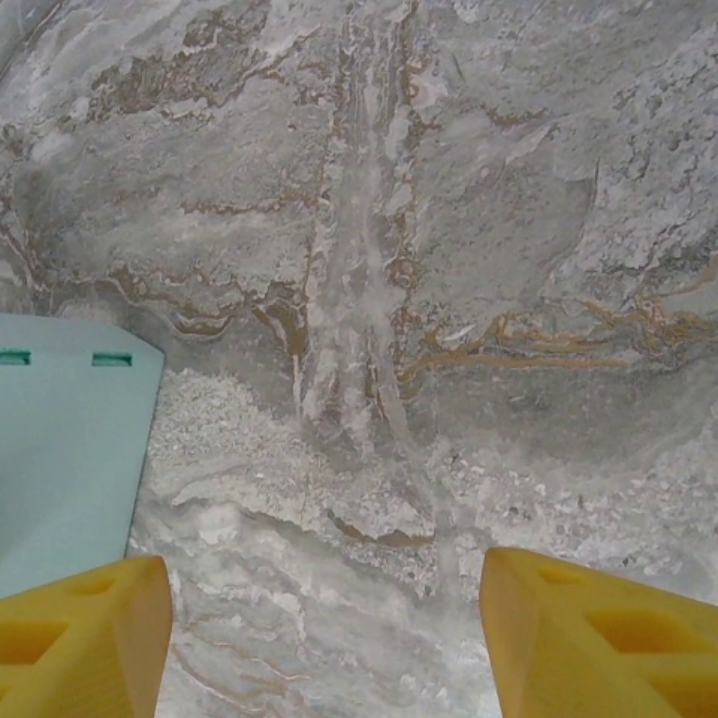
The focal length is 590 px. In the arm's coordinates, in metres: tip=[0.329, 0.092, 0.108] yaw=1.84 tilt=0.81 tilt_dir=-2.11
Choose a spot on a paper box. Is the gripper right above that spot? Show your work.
Paper box: pixel (5, 448)
Spot straight below the gripper: (514, 509)
Gap right in the image ≈ -0.152 m
Gap up in the image ≈ 0.019 m
Image right, in the arm's axes = (cos(yaw), sin(yaw)) = (cos(1.84), sin(1.84)) = (-0.266, 0.964)
Image up, in the arm's axes = (-sin(yaw), cos(yaw)) = (-0.964, -0.266)
Move = gap right · image right + gap up · image up = -0.152 · (-0.266, 0.964) + 0.019 · (-0.964, -0.266) = (0.022, -0.152) m
Goal = tip + move = (0.329, 0.092) + (0.022, -0.152) = (0.351, -0.060) m
Distance to move = √(0.022² + (-0.152)²) = 0.154 m
Lined up (within 0.02 m)? 0.154 ≥ 0.02, so no
